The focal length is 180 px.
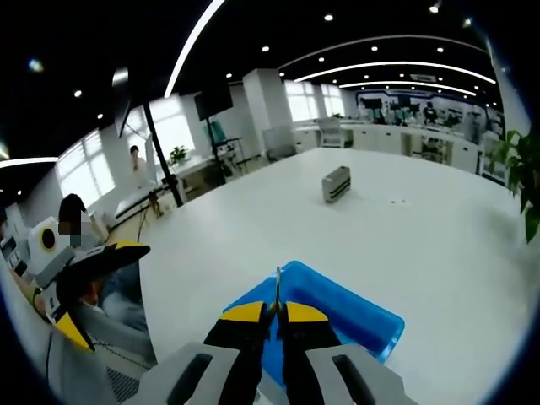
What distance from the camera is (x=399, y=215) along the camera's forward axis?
334mm

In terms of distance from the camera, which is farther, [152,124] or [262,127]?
[262,127]

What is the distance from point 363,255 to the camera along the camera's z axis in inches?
10.76

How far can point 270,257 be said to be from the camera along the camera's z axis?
0.324 meters

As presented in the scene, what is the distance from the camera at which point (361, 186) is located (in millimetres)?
497

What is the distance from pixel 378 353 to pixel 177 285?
1.145 ft

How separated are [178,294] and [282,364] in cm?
22.5

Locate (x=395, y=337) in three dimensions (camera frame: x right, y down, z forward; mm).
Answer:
(114, 111, 106)

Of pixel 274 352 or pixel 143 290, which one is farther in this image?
pixel 143 290

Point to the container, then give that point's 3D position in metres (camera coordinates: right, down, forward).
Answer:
[346, 316], at (0.091, 0.122, 0.180)

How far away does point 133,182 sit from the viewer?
3.026 meters

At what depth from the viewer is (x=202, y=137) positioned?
375.7 cm

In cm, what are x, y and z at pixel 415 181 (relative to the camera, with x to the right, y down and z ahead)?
(48.6, -12.0, 45.1)

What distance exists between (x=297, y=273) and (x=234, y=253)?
17.0cm

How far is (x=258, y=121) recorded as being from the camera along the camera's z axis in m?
3.755

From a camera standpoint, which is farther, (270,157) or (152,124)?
(270,157)

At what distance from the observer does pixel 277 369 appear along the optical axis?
0.479ft

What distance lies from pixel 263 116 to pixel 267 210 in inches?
150.90
